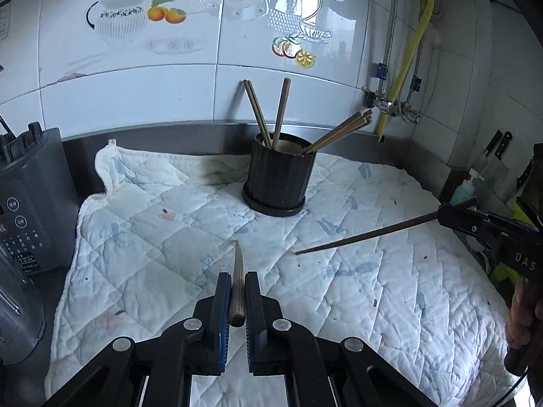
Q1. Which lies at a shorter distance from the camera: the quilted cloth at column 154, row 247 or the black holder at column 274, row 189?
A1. The quilted cloth.

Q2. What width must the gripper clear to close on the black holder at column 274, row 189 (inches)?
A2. 3.9 inches.

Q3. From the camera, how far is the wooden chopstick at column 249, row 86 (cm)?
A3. 37.3 centimetres.

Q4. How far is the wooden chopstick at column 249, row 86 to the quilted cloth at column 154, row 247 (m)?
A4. 0.314 metres.

